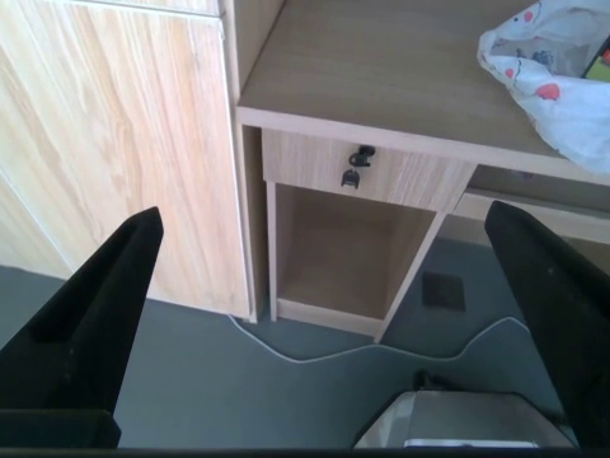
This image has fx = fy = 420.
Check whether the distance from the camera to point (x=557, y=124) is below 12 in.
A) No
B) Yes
A
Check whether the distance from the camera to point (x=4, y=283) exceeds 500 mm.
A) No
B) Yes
B
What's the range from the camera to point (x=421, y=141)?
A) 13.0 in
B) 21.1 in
B
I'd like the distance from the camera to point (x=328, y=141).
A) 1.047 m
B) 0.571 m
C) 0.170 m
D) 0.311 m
B
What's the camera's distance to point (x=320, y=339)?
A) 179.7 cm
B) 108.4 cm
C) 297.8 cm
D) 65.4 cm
B
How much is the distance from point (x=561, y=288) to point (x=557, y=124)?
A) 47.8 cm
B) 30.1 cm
A
